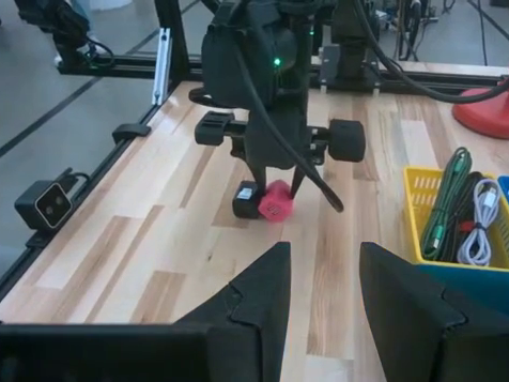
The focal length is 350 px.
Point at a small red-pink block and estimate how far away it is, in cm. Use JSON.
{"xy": [276, 204], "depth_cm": 42.4}
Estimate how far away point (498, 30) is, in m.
3.731
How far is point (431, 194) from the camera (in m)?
0.448
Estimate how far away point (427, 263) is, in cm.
31.4
